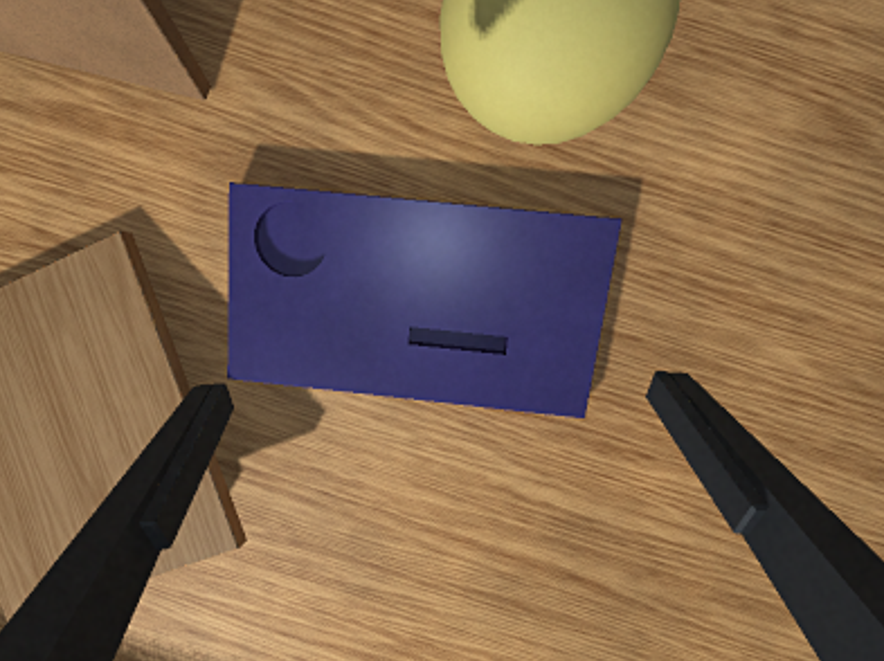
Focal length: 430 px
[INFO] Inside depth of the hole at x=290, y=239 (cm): 0.5 centimeters
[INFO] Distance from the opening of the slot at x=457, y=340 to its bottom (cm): 0.6 centimeters
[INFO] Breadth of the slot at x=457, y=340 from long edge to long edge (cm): 0.8 centimeters
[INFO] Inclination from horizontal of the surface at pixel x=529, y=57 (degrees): 37°
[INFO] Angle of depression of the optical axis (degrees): 76°
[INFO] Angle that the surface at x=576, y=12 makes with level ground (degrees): 20°
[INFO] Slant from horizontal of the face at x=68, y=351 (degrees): 11°
